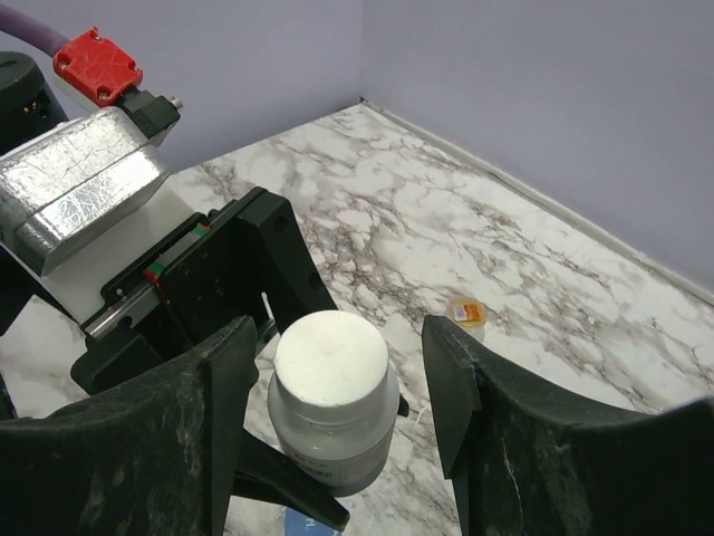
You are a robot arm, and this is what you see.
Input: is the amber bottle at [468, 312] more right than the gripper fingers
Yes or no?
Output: yes
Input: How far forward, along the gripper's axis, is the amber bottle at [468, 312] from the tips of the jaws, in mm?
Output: 152 millimeters
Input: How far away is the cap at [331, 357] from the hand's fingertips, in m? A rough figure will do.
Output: 0.01 meters
